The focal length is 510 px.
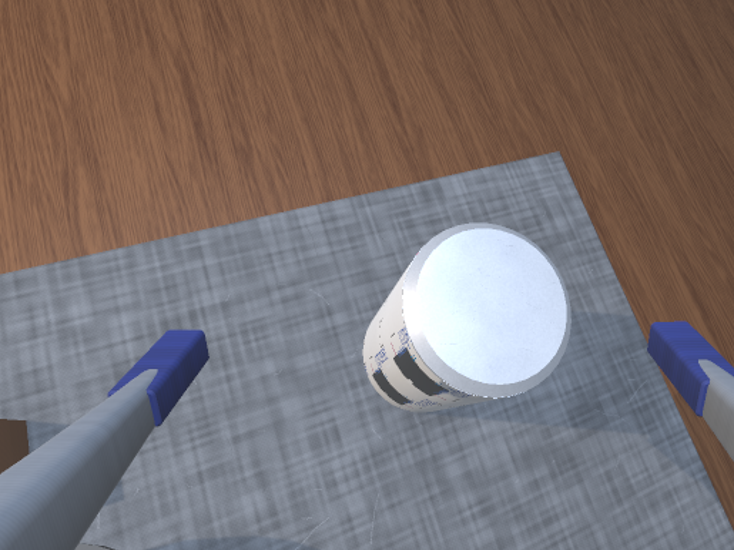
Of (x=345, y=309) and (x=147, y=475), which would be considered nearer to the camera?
(x=147, y=475)

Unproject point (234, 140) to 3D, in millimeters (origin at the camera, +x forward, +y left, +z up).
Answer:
(1350, 332, 346)

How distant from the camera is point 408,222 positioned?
12.66 inches

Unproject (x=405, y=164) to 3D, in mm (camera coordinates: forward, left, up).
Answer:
(1395, -109, 304)

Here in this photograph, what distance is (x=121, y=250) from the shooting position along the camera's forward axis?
0.29 meters

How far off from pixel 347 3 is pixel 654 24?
1111 millimetres

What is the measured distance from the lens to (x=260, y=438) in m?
0.28

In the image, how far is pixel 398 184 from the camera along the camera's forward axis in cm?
137.5

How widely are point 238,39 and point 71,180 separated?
1.851 ft

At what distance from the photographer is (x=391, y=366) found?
0.22 m

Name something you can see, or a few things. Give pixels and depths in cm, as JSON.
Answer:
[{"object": "can", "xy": [469, 321], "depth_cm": 17.9}]

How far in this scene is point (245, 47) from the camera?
1435mm

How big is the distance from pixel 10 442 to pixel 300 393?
0.12m

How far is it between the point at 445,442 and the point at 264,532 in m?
0.10

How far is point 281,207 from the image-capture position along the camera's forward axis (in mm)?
1313

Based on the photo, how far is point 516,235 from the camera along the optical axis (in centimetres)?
19.2
